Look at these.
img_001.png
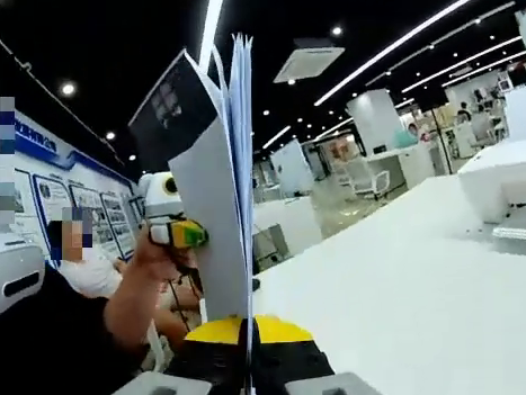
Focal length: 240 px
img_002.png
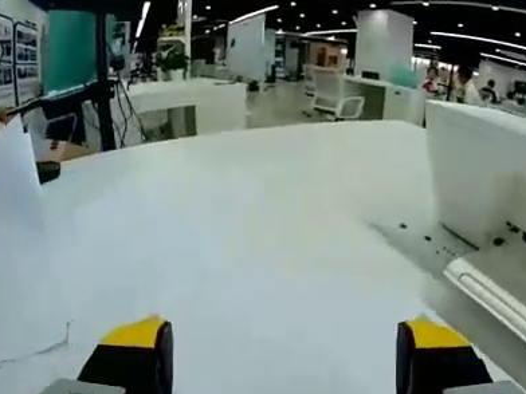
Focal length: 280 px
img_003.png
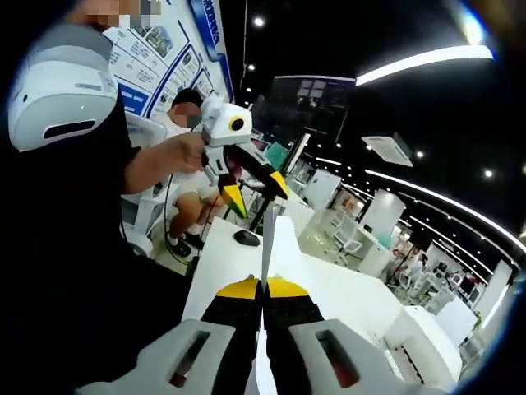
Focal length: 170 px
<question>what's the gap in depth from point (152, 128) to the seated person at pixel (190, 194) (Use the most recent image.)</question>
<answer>2.3 feet</answer>
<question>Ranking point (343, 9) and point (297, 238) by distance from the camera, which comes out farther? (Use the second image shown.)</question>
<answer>point (343, 9)</answer>
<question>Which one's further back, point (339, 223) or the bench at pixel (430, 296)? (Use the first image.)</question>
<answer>point (339, 223)</answer>
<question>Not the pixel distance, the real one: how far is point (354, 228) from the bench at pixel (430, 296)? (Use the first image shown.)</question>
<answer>1.7 feet</answer>
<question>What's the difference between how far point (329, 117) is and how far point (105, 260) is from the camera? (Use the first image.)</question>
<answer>15.0 feet</answer>
